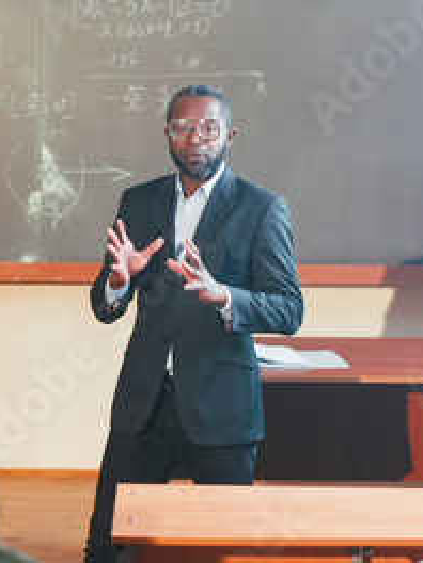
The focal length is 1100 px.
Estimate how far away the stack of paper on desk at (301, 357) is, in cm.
346.7
